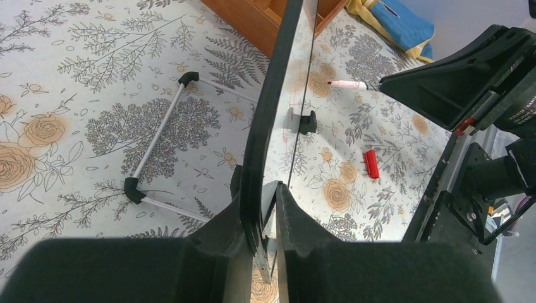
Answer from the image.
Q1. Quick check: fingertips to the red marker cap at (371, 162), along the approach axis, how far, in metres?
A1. roughly 0.154 m

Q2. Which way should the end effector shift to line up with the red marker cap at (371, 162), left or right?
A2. right

